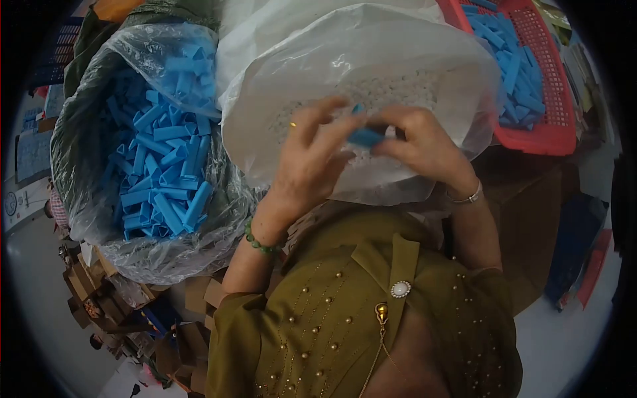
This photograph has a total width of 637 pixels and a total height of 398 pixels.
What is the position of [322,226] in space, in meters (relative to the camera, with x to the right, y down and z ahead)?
(0.010, 0.037, 0.358)

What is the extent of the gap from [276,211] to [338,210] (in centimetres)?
18.4

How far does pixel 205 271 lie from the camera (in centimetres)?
43.3

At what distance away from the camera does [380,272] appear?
201 mm

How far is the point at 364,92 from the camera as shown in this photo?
0.914 feet

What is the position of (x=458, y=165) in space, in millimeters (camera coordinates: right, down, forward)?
(147, -41, 171)

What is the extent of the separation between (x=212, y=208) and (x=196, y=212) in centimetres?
4.0

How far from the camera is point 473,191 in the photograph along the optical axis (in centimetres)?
17.6

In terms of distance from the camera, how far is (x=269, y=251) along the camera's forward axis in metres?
0.26

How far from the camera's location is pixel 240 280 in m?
0.27

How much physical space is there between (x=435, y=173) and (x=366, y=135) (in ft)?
0.31

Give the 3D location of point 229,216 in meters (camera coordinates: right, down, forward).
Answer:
(-0.171, 0.022, 0.377)

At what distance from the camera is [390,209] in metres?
0.35

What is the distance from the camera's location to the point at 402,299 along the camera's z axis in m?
0.16

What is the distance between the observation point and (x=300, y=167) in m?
0.18
